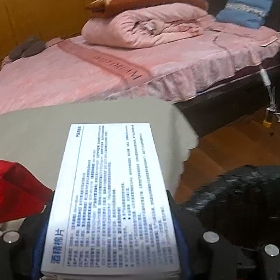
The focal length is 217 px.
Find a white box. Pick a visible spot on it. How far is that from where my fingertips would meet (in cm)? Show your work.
Where the fingertips would meet: at (113, 203), depth ~ 12.9 cm
White box: at (111, 194), depth ~ 10.0 cm
Forward = object depth - fingertip depth = 10.0 - 12.9 = -2.9 cm
Right of the fingertips ~ -0.1 cm
Down from the fingertips ~ -1.3 cm
Total distance = sqrt(forward**2 + right**2 + down**2) = sqrt((-2.9)**2 + (-0.1)**2 + (-1.3)**2) = 3.2 cm
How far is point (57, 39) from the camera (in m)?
1.914
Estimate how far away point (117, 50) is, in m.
1.168
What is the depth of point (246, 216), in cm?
24.1
